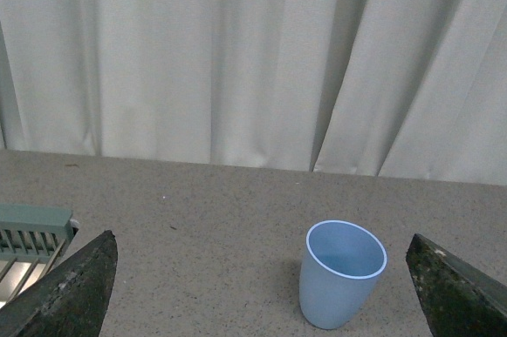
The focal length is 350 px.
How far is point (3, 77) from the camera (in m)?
0.60
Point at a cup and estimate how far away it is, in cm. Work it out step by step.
Position in the image: (345, 258)
Opposite edges: (333, 328), (351, 223)
Apparent size = sqrt((351 - 333)**2 + (328 - 223)**2) = 107 px
Real size ~ 11.6 cm
Depth = focal length * real size / apparent size = 350 * 11.6 / 107 = 37.9 cm
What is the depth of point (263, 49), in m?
0.54
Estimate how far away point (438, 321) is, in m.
0.09
